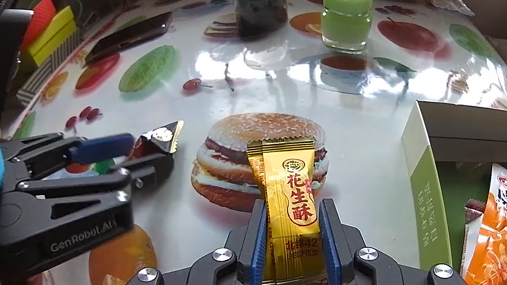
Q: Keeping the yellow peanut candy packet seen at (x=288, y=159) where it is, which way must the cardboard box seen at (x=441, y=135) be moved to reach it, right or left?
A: left
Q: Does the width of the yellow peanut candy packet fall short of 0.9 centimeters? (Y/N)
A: N
